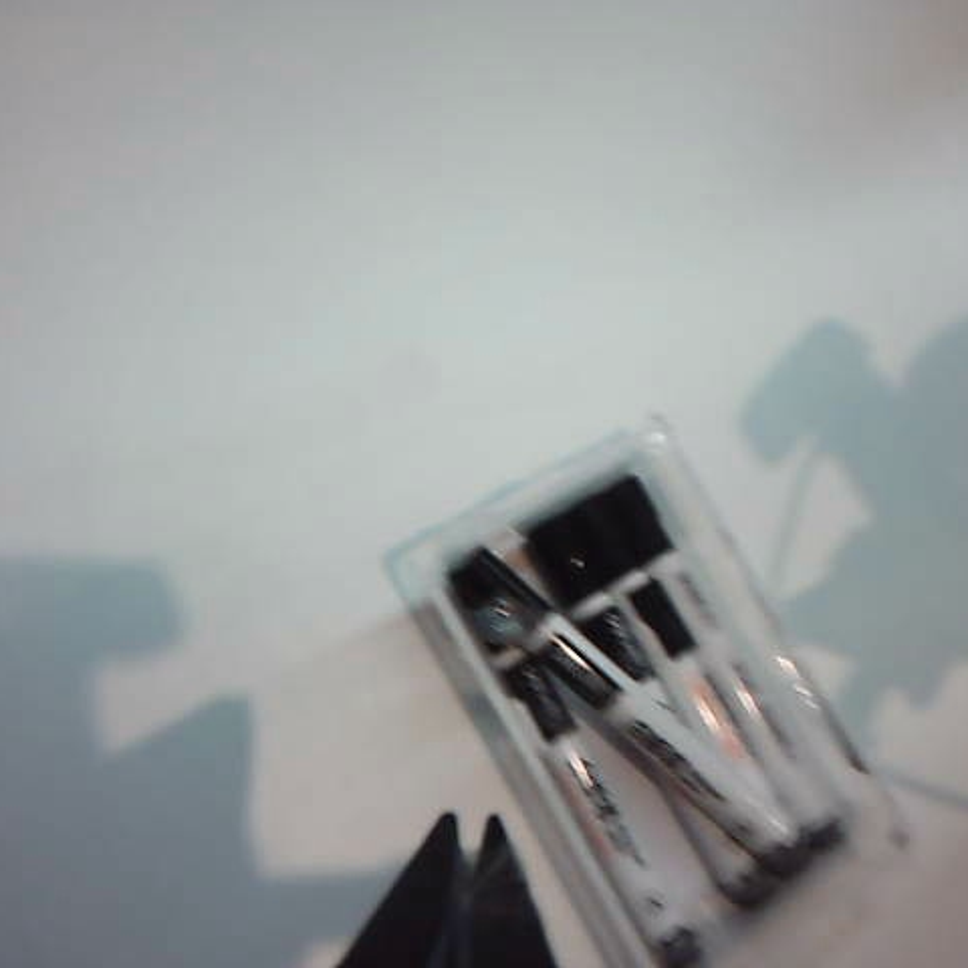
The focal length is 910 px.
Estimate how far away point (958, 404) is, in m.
0.40
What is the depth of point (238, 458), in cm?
29.8
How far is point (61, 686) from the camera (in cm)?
26.4
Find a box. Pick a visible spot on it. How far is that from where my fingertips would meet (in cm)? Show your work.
Where the fingertips would meet: at (466, 853), depth ≈ 9.5 cm
Box: at (422, 571), depth ≈ 30.6 cm
Forward = object depth - fingertip depth = 30.6 - 9.5 = 21.1 cm
Right of the fingertips ≈ -3.5 cm
Down from the fingertips ≈ -0.9 cm
Distance = √(forward² + right² + down²) = √(21.1² + (-3.5)² + (-0.9)²) = 21.4 cm
